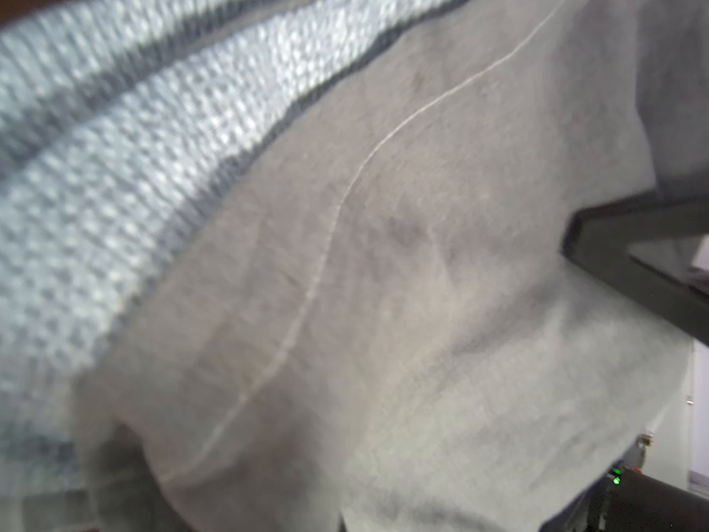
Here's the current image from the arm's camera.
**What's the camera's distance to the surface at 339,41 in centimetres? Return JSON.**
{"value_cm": 8.2}

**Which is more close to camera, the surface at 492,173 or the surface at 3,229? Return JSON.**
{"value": "surface at 3,229"}

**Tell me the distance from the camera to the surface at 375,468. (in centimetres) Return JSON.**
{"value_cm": 12.6}

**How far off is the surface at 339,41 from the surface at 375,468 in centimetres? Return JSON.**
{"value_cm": 11.8}

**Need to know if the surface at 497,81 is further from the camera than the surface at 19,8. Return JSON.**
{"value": true}

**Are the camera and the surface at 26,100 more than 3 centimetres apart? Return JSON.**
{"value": true}

